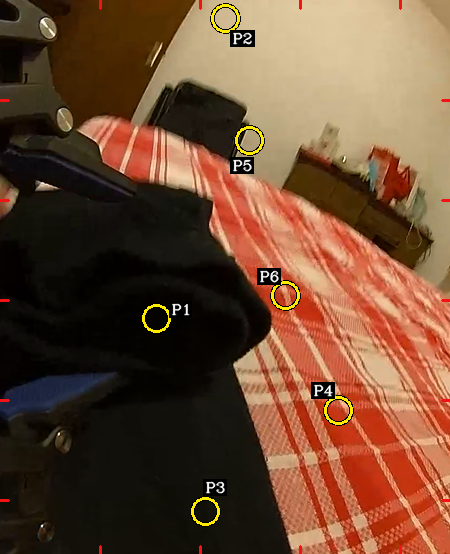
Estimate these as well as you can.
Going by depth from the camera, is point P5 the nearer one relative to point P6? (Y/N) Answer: N.
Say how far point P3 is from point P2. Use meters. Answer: 2.591 metres.
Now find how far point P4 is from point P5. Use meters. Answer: 2.362 metres.
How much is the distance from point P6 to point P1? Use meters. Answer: 0.182 metres.
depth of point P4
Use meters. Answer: 0.178 metres.
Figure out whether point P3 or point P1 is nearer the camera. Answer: Point P3.
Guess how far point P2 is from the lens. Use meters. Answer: 1.837 metres.
